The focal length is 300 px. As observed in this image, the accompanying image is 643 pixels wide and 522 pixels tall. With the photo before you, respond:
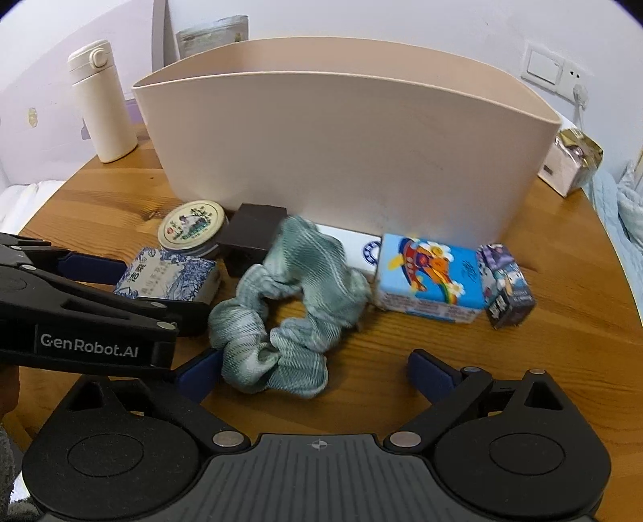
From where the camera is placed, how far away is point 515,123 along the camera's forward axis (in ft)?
0.355

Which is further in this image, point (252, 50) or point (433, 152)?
point (252, 50)

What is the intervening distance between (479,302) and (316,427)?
113 millimetres

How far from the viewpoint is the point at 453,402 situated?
71 millimetres

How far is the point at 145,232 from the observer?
0.227m

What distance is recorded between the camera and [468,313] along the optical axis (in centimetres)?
16.1

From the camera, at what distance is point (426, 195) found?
0.162m

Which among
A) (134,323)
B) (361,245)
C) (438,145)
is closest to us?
(134,323)

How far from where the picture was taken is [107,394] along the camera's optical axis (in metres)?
0.066

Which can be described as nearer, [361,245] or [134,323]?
[134,323]

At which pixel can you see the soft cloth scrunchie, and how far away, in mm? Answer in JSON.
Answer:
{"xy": [289, 305], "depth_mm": 180}

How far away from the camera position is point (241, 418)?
13.9 cm

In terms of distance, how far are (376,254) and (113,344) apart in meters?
0.155

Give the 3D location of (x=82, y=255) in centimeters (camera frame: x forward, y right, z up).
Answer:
(15.3, -15.9, 1.7)

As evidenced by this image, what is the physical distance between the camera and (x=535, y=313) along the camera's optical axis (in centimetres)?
17.4

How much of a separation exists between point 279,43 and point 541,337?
1.242ft

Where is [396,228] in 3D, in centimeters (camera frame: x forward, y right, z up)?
(18.9, 4.9, 3.5)

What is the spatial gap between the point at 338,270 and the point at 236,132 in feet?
0.335
